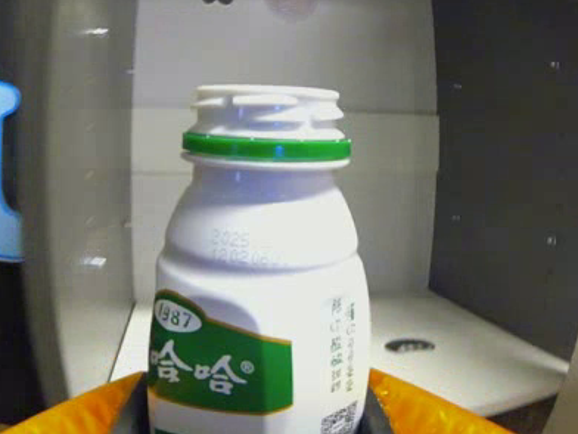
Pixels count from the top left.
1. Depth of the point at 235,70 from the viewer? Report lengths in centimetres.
The point at 235,70 sits about 44.6 centimetres away.
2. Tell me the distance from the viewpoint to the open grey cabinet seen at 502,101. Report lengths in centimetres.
I'd estimate 37.7 centimetres.
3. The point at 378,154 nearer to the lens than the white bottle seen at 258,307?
No.
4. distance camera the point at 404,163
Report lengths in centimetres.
About 51.1 centimetres from the camera.
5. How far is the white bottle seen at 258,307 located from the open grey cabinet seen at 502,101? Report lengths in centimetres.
Just about 36.9 centimetres.
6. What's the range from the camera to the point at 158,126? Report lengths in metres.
Roughly 0.444 metres from the viewpoint.
